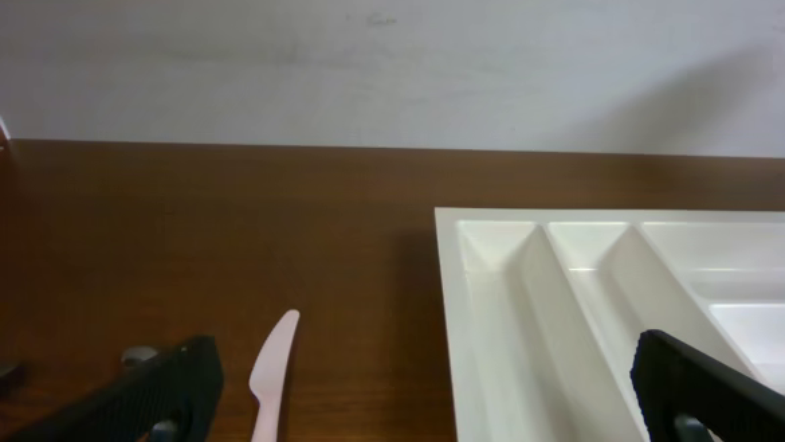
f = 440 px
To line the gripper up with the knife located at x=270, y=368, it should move 0.105 m to the left and 0.150 m down.
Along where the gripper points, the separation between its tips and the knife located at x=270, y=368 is 0.135 m.
